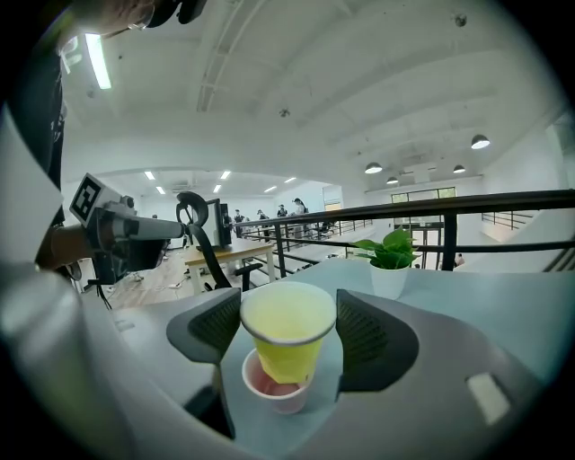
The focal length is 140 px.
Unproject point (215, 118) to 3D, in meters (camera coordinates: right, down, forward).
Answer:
(-1.568, -2.316, 2.272)

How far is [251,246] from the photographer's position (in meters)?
1.329

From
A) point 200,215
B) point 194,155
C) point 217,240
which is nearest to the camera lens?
point 200,215

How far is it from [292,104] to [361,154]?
3513 mm

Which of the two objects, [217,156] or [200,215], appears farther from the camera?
[217,156]

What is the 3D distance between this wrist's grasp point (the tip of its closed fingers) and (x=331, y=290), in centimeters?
37.7

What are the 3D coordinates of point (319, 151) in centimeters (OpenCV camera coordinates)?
(107.9, -254.2, 427.2)

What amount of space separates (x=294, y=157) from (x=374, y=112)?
2.641m

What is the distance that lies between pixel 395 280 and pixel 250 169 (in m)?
3.324

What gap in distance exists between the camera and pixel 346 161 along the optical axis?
5271 mm

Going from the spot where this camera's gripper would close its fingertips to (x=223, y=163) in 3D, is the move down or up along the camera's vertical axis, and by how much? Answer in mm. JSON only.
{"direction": "up", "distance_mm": 1371}

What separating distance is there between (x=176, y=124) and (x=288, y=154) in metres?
2.827

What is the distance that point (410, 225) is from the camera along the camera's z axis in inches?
214.80

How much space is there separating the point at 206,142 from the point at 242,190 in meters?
3.835

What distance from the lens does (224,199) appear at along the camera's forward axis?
6.072 m

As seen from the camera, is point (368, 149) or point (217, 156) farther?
point (368, 149)

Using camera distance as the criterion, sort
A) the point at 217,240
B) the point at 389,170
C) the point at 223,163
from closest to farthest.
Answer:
the point at 217,240 < the point at 223,163 < the point at 389,170

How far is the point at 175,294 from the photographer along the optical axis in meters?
1.784

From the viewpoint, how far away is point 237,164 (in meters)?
2.817

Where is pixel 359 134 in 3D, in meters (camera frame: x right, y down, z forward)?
(2.389, -3.031, 3.716)

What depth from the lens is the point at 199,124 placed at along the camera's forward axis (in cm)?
211.6

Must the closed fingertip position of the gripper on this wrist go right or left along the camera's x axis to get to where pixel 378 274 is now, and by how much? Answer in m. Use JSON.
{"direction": "right", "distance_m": 0.241}

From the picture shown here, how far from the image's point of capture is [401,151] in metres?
3.961

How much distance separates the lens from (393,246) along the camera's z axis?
0.281 m

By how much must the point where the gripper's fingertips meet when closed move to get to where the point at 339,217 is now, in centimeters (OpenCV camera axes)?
(34.5, -10.3, 75.9)

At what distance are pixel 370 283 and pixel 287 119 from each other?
412.5 centimetres

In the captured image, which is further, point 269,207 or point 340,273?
point 269,207
